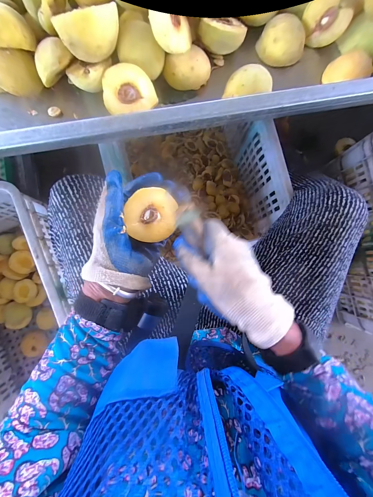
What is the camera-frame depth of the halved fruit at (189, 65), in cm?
31.2
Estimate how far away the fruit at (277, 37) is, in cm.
32.3
